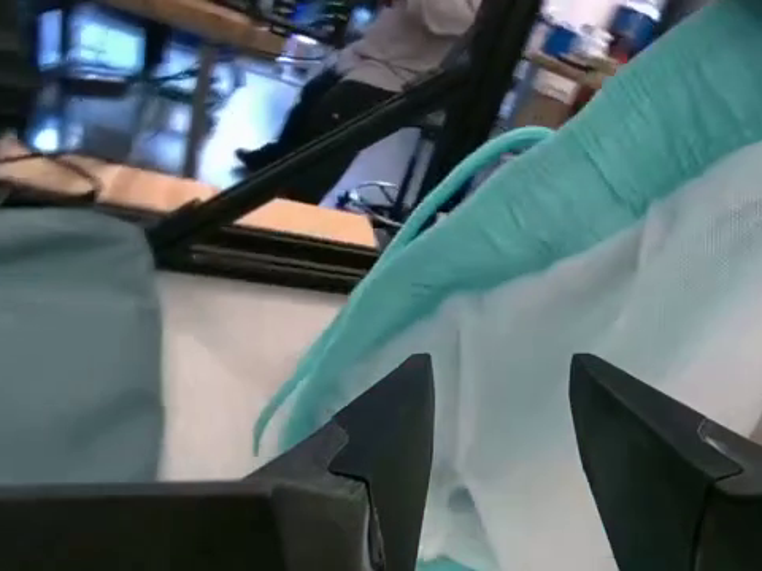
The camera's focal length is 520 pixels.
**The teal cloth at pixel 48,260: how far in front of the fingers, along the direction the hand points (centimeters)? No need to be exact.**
About 16 cm, forward only.

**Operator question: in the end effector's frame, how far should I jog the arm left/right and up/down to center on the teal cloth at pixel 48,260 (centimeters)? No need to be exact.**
Move 23 cm to the left and 2 cm down.

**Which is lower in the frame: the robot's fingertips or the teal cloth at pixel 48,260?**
In the frame, the robot's fingertips appear lower than the teal cloth at pixel 48,260.

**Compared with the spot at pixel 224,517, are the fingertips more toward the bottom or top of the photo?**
The fingertips are closer to the top edge than the spot at pixel 224,517.

